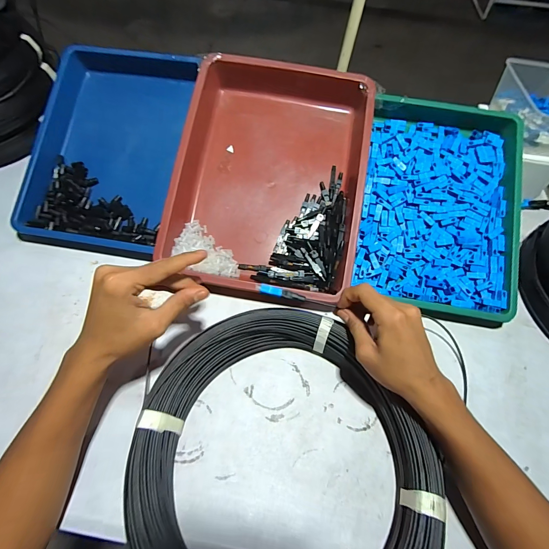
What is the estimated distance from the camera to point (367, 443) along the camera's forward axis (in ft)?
1.16

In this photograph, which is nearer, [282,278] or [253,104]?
[282,278]

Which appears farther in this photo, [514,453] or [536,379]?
[536,379]

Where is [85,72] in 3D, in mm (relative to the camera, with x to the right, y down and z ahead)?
(-318, -341, 529)

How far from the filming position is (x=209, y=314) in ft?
1.41

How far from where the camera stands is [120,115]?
0.52m

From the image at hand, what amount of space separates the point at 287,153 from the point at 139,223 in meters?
0.26

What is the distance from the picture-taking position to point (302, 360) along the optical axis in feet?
1.32

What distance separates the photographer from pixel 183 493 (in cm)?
31.5

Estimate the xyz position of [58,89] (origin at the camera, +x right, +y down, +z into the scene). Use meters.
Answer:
(-0.345, -0.295, 0.501)

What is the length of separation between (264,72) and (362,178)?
0.769ft

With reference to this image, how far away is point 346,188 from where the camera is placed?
0.48 meters

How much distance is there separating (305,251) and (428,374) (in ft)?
0.73

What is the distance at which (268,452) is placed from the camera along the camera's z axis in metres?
0.34

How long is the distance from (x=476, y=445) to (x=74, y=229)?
56.6cm

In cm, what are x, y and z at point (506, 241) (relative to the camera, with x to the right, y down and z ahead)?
(33.1, -4.7, 44.8)

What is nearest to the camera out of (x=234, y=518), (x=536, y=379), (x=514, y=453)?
(x=234, y=518)

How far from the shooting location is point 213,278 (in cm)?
36.6

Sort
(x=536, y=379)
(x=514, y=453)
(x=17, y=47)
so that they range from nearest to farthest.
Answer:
1. (x=514, y=453)
2. (x=536, y=379)
3. (x=17, y=47)

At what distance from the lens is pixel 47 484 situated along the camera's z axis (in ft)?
0.86

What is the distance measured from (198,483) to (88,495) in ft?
0.36

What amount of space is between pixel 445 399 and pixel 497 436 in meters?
0.15

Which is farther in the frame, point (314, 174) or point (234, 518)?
point (314, 174)
